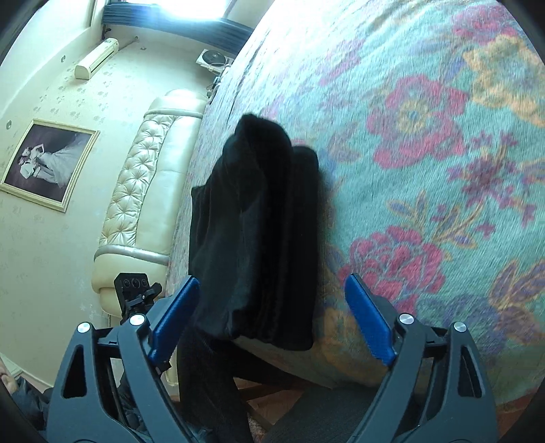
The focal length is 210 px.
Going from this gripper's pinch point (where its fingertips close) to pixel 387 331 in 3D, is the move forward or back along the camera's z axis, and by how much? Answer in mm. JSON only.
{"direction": "back", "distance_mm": 64}

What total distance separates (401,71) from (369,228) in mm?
127

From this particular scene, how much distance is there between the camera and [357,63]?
0.150 m

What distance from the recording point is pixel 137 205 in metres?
1.293

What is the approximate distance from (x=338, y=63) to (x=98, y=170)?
6.703ft

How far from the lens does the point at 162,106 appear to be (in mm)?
1585

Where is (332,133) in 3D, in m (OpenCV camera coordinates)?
(0.054, -0.079, 0.173)

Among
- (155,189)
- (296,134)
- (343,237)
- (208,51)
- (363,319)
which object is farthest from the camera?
(208,51)

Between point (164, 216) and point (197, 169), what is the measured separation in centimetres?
51.5

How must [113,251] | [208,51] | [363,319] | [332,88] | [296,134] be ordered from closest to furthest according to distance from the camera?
[363,319], [332,88], [296,134], [113,251], [208,51]

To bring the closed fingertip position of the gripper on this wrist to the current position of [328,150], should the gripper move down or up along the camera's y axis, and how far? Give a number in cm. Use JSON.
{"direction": "up", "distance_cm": 9.9}

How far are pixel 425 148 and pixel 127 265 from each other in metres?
1.487

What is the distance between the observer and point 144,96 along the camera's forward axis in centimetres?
174.1

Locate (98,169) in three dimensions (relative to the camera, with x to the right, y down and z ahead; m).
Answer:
(-1.562, -0.459, 1.368)

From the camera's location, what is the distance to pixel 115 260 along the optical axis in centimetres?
107.8

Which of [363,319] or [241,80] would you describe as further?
[241,80]

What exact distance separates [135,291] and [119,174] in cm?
162.6

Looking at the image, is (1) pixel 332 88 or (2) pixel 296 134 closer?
(1) pixel 332 88

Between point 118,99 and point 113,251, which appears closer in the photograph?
point 113,251

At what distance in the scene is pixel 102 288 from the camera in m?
1.030

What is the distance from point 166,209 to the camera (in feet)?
4.462

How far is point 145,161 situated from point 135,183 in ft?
0.690

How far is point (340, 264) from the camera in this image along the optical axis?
0.463 ft

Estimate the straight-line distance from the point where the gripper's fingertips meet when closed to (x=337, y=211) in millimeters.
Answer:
69

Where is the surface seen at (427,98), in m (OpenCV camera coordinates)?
(0.101, -0.080, 0.091)

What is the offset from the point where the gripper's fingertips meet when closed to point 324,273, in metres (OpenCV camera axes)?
(0.038, 0.004, 0.025)

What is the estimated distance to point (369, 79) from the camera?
0.138 metres
